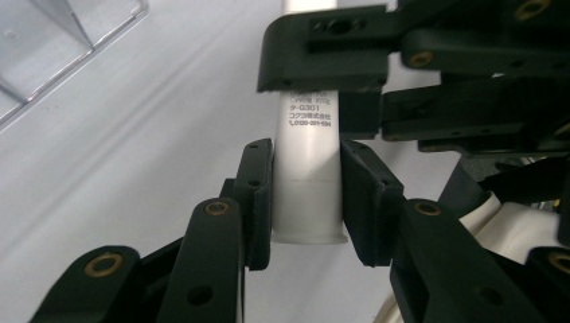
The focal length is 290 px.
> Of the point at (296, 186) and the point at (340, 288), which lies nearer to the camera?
The point at (296, 186)
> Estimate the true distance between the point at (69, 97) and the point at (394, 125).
Around 15.8 centimeters
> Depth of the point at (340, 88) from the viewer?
Around 8.7 centimeters
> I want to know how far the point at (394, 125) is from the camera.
Around 12.5 centimeters
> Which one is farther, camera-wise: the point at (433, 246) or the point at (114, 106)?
The point at (114, 106)
